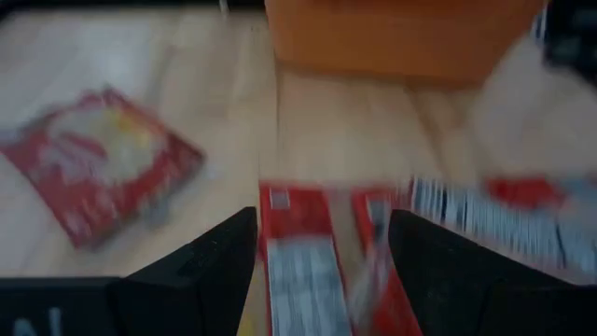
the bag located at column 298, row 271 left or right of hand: left
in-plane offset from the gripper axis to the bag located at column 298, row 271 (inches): 0.4 to the left / 1.9 down
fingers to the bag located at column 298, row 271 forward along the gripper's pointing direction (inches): 1.3
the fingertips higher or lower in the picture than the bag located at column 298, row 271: higher
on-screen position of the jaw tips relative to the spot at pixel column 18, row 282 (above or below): above
